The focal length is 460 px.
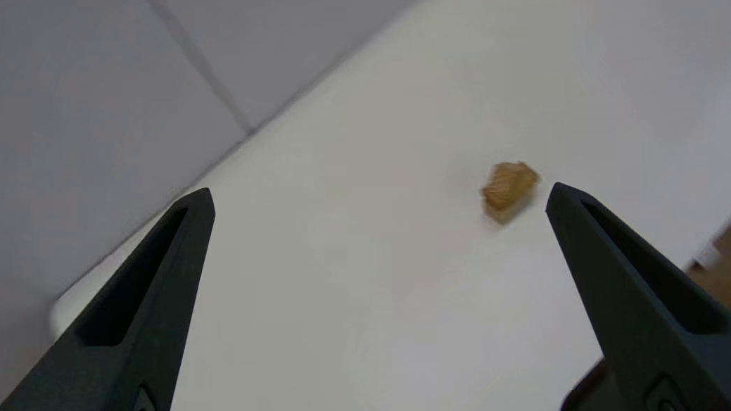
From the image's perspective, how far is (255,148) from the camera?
71.0cm

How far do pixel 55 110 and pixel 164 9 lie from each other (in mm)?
171

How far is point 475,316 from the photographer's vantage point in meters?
0.506

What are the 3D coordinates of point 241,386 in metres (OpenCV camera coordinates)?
(-0.149, 0.217, 0.532)

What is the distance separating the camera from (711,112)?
1.839ft

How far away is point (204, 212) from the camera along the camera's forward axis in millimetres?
115

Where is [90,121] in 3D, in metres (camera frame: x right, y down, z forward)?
(-0.336, -0.102, 0.545)

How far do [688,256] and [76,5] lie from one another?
69.1 centimetres

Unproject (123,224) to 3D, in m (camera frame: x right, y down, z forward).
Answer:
(-0.367, 0.030, 0.674)

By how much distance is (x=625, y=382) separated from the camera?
0.296ft

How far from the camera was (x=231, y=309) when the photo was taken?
58.5 cm

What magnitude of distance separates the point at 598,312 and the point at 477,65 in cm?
63.5

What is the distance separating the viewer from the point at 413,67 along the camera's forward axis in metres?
0.710

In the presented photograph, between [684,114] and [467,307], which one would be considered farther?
[684,114]

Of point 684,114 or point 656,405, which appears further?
point 684,114

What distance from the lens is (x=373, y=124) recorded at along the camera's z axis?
676 mm

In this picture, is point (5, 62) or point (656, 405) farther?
point (5, 62)

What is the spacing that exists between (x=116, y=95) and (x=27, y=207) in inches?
7.25

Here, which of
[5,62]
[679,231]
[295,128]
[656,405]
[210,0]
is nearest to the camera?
[656,405]

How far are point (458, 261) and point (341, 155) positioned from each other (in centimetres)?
23.5

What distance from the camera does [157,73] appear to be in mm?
567

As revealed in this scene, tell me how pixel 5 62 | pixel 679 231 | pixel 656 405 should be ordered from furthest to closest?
1. pixel 679 231
2. pixel 5 62
3. pixel 656 405

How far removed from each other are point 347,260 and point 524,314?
0.721ft
